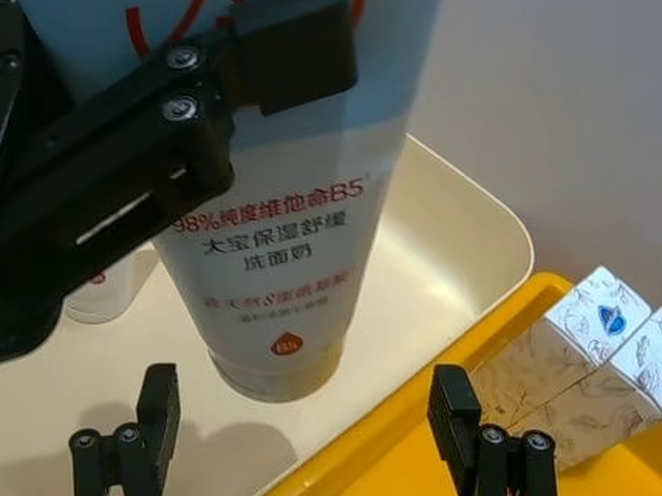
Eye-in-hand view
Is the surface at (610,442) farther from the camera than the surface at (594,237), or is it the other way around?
I think the surface at (594,237).

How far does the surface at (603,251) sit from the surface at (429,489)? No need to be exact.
Estimated: 17 cm.

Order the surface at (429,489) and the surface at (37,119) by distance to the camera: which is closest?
It's the surface at (37,119).

